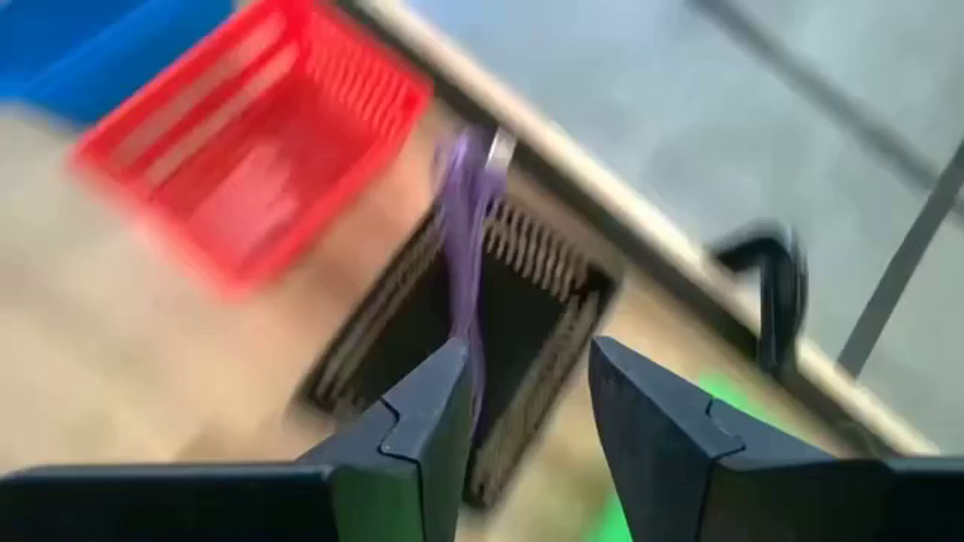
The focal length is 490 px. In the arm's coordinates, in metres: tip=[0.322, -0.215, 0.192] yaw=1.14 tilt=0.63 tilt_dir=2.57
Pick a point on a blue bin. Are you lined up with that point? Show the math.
Blue bin: at (85, 50)
Spot straight below the gripper: (474, 384)
Gap right in the picture ~ -0.211 m
Gap up in the picture ~ 0.163 m
Picture right, in the arm's axes = (cos(yaw), sin(yaw)) = (cos(1.14), sin(1.14)) = (0.418, 0.909)
Picture up, in the arm's axes = (-sin(yaw), cos(yaw)) = (-0.909, 0.418)
Move = gap right * picture right + gap up * picture up = -0.211 * (0.418, 0.909) + 0.163 * (-0.909, 0.418) = (-0.236, -0.124) m
Target = tip + move = (0.322, -0.215) + (-0.236, -0.124) = (0.086, -0.339) m
Length of the move = sqrt((-0.236)**2 + (-0.124)**2) = 0.267 m
Lined up (within 0.02 m)? 0.267 >= 0.02, so no
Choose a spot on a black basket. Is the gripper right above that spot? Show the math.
Black basket: at (547, 288)
Spot straight below the gripper: (474, 384)
Gap right in the picture ~ 0.041 m
Gap up in the picture ~ 0.056 m
Picture right, in the arm's axes = (cos(yaw), sin(yaw)) = (cos(1.14), sin(1.14)) = (0.418, 0.909)
Picture up, in the arm's axes = (-sin(yaw), cos(yaw)) = (-0.909, 0.418)
Move = gap right * picture right + gap up * picture up = 0.041 * (0.418, 0.909) + 0.056 * (-0.909, 0.418) = (-0.034, 0.061) m
Target = tip + move = (0.322, -0.215) + (-0.034, 0.061) = (0.288, -0.154) m
Length of the move = sqrt((-0.034)**2 + 0.061**2) = 0.070 m
Lined up (within 0.02 m)? 0.070 >= 0.02, so no
